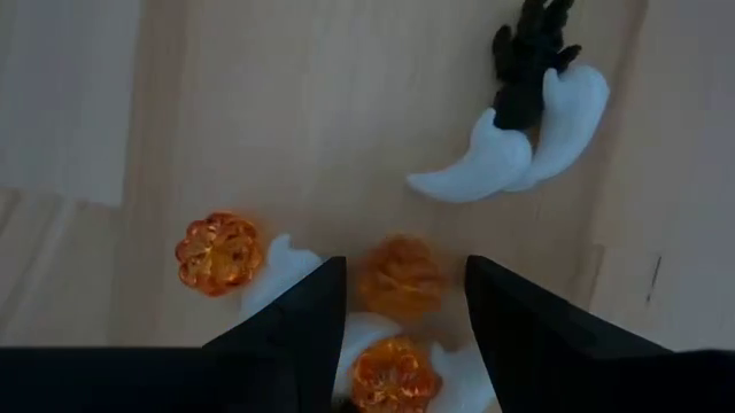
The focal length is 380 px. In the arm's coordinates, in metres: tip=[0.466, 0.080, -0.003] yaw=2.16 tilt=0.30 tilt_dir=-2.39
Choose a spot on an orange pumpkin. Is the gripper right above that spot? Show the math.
Orange pumpkin: at (399, 275)
Going straight down, the gripper lands at: (405, 271)
Gap right in the picture ~ -0.001 m
Gap up in the picture ~ 0.000 m
Picture right, in the arm's axes = (cos(yaw), sin(yaw)) = (cos(2.16), sin(2.16)) = (-0.556, 0.831)
Picture up, in the arm's axes = (-sin(yaw), cos(yaw)) = (-0.831, -0.556)
Move = gap right * picture right + gap up * picture up = -0.001 * (-0.556, 0.831) + 0.000 * (-0.831, -0.556) = (0.001, -0.001) m
Goal = tip + move = (0.466, 0.080) + (0.001, -0.001) = (0.467, 0.079) m
Length of the move = sqrt(0.001**2 + (-0.001)**2) = 0.001 m
Lined up (within 0.02 m)? 0.001 < 0.02, so yes
